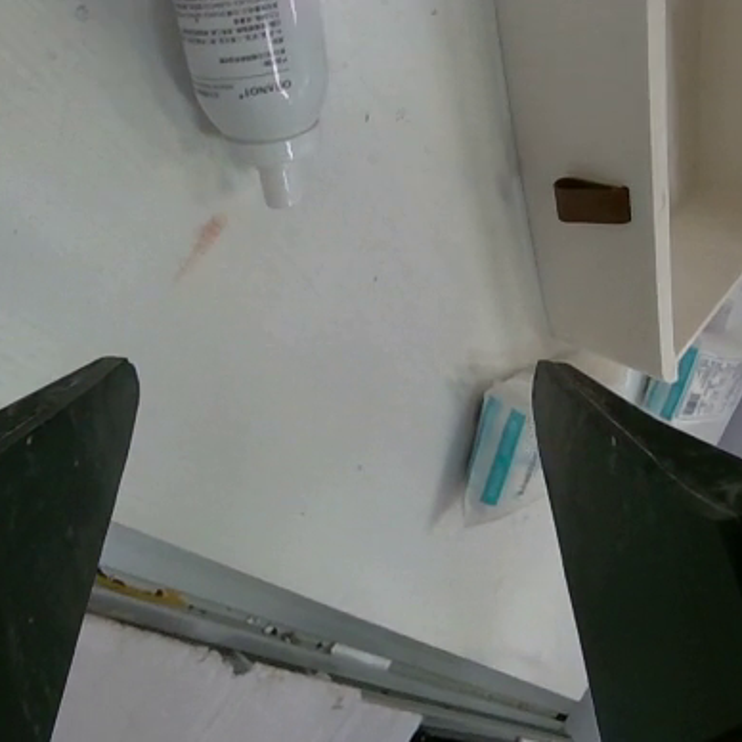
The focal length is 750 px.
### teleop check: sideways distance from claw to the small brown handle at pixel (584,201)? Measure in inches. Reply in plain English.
I'd say 4.5 inches right.

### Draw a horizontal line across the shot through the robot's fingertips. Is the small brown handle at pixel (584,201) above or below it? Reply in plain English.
The small brown handle at pixel (584,201) appears above the robot's fingertips in the shot.

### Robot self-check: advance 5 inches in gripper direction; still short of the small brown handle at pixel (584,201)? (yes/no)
yes

